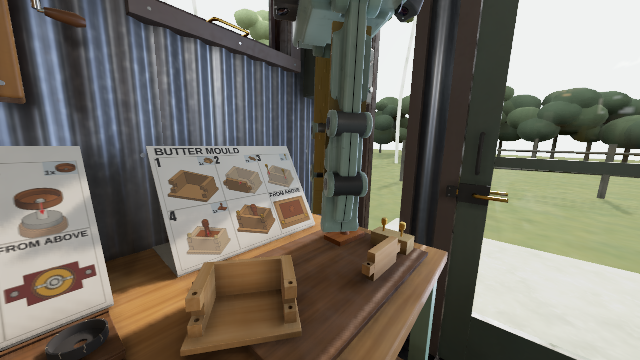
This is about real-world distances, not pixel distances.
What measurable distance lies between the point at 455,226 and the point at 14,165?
131.5 centimetres

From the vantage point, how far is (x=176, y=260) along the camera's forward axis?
47.8cm

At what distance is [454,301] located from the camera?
1072mm

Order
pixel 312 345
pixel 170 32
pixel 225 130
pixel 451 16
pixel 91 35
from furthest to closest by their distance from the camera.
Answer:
pixel 451 16
pixel 225 130
pixel 170 32
pixel 91 35
pixel 312 345

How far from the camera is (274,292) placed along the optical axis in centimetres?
40.3

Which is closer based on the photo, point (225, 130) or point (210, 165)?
point (210, 165)

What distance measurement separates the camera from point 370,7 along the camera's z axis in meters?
0.17

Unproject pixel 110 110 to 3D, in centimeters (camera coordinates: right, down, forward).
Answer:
(-48.6, -16.1, 52.9)

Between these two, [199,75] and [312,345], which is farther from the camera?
[199,75]

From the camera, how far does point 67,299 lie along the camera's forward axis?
1.166ft

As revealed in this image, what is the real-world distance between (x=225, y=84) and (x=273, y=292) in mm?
626

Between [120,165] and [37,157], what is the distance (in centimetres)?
16.4

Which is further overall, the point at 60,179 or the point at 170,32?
the point at 170,32

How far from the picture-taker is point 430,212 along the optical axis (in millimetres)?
1117

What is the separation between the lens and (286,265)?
0.38 meters

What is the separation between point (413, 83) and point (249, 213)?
3.090 feet

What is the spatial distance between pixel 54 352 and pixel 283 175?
0.58 metres

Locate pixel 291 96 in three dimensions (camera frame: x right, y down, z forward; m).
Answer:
(-0.117, -0.344, 0.939)

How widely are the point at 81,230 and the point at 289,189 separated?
19.13 inches

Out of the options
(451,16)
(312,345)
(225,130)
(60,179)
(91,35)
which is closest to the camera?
(312,345)

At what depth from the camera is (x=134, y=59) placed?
541 millimetres

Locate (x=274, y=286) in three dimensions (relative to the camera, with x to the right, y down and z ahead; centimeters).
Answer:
(-8.2, 19.1, 40.9)

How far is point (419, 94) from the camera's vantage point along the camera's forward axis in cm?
105.7
